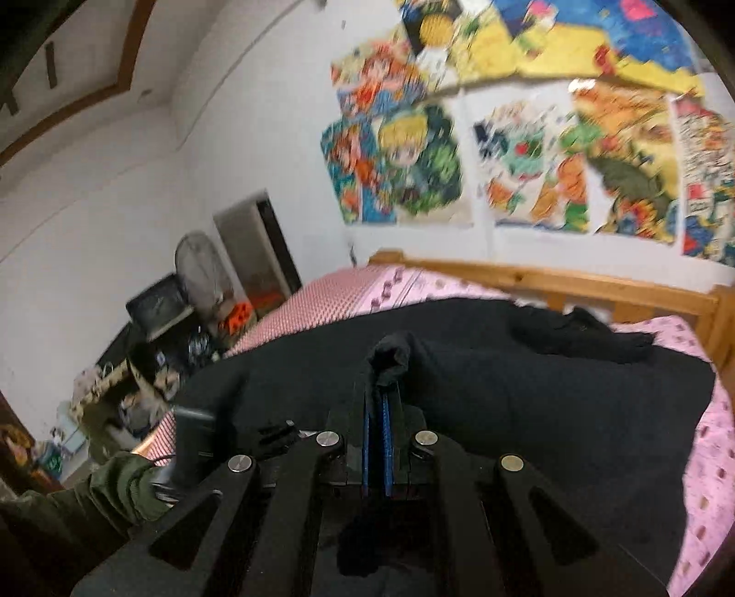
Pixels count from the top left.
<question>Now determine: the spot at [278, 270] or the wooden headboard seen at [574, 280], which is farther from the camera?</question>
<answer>The spot at [278, 270].</answer>
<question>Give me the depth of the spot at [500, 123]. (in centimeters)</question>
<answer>52.9cm.</answer>
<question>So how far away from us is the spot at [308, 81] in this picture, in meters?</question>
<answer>0.781m.</answer>
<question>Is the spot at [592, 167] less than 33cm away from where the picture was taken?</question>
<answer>No.</answer>
